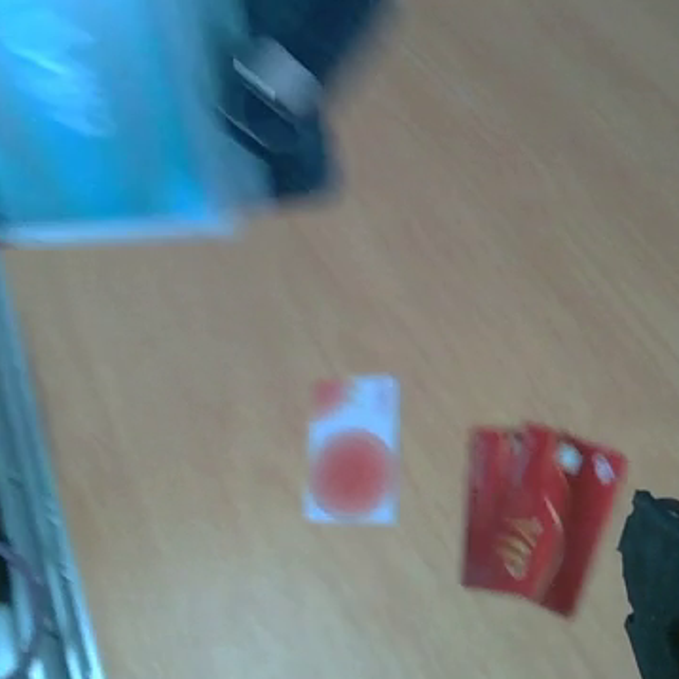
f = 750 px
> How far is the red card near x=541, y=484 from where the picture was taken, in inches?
15.4 in.
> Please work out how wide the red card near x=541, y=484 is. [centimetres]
6.8 cm.
